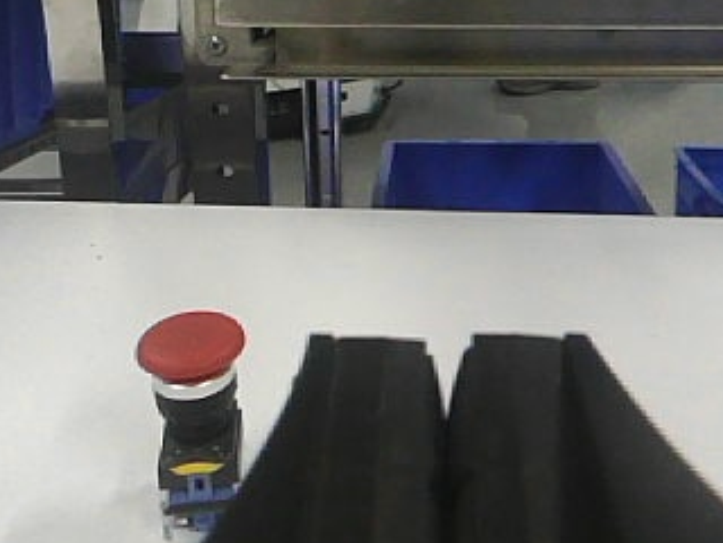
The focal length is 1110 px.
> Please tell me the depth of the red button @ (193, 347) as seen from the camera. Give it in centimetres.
39 cm
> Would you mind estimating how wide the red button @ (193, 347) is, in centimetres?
4 cm
